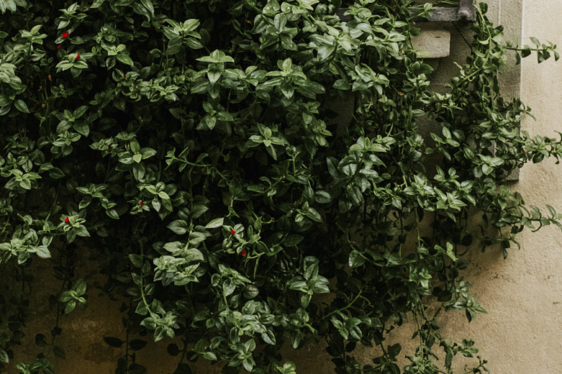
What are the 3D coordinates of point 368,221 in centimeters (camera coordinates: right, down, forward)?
(27, 10, 268)

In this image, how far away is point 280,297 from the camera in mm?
2514

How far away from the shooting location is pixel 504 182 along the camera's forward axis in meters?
2.85

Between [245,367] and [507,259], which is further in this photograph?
[507,259]

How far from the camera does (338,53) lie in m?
2.25

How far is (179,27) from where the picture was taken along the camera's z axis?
2194 mm

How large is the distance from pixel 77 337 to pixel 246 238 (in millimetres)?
841

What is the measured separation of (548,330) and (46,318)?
1.69 meters

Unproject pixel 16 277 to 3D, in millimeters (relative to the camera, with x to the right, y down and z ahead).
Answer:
(-847, 293, 2578)

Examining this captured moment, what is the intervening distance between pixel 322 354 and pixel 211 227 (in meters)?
0.81

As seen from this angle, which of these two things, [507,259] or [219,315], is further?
[507,259]

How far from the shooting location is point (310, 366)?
2882 mm

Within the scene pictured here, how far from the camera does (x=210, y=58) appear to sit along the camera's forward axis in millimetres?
2183

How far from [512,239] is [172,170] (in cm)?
121

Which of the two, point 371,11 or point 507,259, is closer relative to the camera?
point 371,11

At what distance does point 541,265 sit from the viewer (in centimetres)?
296

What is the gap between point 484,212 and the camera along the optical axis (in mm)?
2793

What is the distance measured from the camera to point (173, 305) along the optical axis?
242 cm

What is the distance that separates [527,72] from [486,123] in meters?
0.33

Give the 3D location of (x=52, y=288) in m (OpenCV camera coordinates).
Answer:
(-0.77, 0.35, 2.73)

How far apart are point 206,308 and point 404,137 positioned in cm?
78
